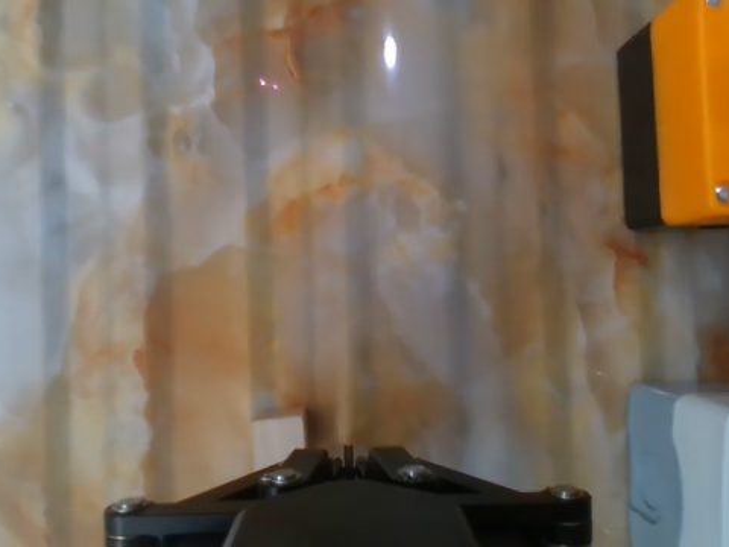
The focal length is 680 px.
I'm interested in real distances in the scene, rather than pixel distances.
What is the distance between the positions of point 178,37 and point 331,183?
8.5 centimetres

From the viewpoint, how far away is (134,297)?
27.3 cm

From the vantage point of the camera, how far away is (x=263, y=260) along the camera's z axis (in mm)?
276

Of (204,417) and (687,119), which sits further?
(204,417)

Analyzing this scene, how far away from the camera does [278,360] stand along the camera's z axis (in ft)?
0.902

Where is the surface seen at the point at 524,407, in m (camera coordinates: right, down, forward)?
(0.065, 0.054, 0.279)

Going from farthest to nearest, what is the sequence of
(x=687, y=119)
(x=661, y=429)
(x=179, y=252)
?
(x=179, y=252)
(x=661, y=429)
(x=687, y=119)

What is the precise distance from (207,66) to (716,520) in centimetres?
24.4

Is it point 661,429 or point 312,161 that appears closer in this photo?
point 661,429

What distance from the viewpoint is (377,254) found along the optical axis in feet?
0.913

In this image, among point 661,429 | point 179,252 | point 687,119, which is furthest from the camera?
point 179,252

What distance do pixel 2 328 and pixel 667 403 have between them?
0.832 ft

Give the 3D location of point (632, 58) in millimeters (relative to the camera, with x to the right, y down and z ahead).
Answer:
(106, -85, 272)

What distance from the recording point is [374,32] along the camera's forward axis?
0.281 meters

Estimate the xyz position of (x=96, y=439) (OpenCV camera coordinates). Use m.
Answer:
(-0.105, 0.065, 0.270)

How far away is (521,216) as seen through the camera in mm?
282

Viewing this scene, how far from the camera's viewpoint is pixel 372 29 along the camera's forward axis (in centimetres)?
28.1

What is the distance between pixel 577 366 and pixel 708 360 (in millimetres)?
54

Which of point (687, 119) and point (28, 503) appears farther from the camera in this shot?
point (28, 503)

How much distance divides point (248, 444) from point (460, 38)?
0.186 metres

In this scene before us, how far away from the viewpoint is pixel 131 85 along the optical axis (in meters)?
0.276

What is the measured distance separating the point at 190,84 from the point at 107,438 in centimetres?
14.4

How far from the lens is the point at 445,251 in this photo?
0.280 m
